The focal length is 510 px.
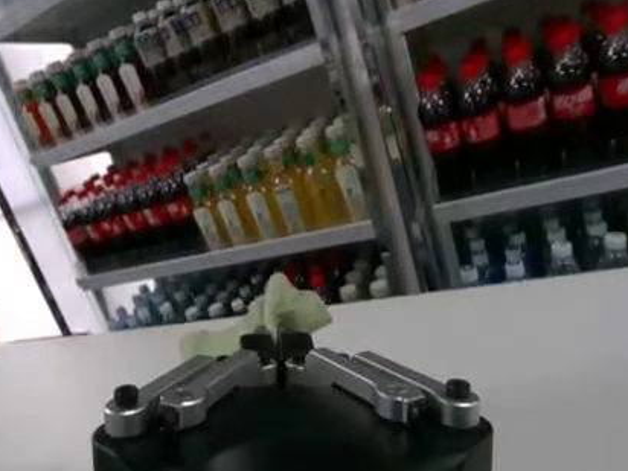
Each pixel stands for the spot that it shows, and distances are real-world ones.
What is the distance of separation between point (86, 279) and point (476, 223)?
102.6cm

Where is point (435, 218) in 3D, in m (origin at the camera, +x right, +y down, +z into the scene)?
(0.224, -0.032, 0.973)

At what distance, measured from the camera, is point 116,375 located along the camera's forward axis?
59.1 centimetres

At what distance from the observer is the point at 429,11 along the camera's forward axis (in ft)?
2.853

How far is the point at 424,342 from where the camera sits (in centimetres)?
46.8

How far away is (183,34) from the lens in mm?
1058

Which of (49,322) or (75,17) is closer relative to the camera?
(75,17)

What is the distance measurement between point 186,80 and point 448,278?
0.705 meters

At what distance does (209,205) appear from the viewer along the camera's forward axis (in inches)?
45.55

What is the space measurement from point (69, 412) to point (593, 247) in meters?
0.928

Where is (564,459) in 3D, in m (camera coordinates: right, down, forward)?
(0.149, 0.134, 0.319)

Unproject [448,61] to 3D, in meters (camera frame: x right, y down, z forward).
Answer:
(0.295, -0.385, 1.148)

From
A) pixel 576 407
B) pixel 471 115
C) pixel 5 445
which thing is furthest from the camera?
pixel 471 115

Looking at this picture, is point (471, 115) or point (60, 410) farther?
point (471, 115)

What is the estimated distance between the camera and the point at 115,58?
1.132 meters

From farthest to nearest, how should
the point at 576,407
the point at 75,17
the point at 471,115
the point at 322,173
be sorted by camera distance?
the point at 75,17
the point at 322,173
the point at 471,115
the point at 576,407

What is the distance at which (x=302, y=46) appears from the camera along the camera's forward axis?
95.2cm

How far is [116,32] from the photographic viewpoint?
1.112 metres

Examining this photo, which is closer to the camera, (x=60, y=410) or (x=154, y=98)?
(x=60, y=410)

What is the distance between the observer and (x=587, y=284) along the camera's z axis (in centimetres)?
47.6

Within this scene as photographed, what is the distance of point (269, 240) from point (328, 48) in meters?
0.445

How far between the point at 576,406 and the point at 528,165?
0.658 metres

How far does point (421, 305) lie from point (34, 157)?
117.3cm
